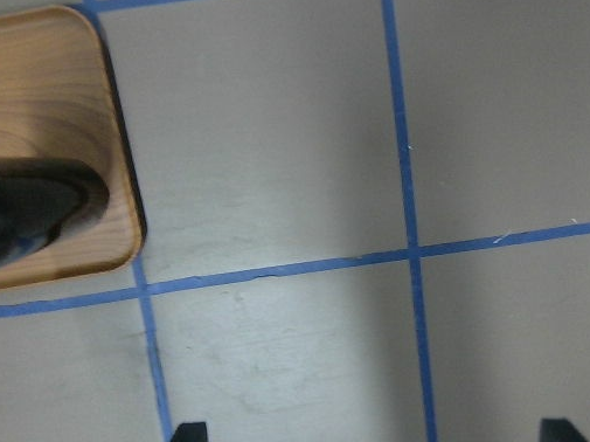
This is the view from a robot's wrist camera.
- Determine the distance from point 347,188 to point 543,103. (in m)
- 0.18 meters
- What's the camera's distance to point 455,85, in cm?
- 45 centimeters
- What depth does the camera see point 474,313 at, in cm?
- 48 centimeters
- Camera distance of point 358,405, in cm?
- 49 centimeters
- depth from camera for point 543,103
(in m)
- 0.45 meters
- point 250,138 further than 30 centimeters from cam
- yes
